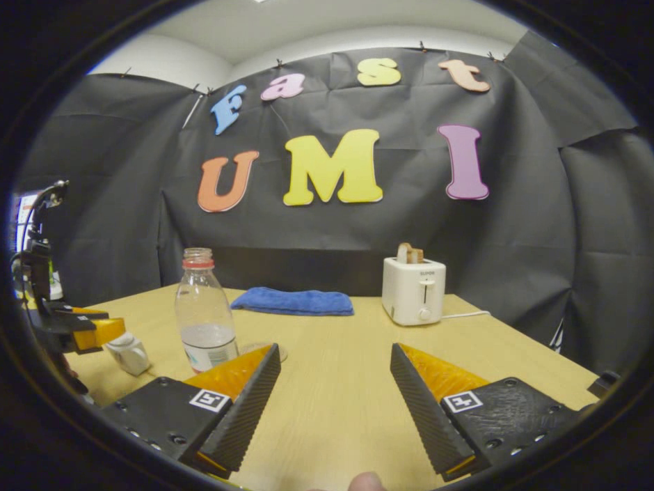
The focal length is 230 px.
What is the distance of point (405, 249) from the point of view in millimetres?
525

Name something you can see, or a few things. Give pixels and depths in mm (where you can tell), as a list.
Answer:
- bottle (205, 317): 168 mm
- white toaster (414, 290): 433 mm
- teapot (129, 352)

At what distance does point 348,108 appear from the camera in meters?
0.726

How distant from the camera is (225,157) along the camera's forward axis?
89.8 cm

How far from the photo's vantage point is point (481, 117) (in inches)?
20.43

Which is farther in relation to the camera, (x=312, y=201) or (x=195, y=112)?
(x=195, y=112)

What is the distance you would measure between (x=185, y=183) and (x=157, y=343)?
935 millimetres

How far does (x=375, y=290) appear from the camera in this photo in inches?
27.44

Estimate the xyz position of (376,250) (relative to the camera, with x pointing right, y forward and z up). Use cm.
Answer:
(14.4, 66.1, -1.4)

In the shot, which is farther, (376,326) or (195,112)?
(195,112)

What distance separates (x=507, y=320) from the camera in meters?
0.507

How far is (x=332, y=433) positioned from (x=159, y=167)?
4.701ft

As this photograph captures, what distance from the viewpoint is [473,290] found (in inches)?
23.01

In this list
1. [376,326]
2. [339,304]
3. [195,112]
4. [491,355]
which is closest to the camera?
[491,355]

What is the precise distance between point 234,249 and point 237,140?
1.885 feet

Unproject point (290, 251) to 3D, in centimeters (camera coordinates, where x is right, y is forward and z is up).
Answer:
(-11.8, 73.8, -1.8)

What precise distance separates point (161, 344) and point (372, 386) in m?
0.399

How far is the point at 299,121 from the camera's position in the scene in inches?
31.01
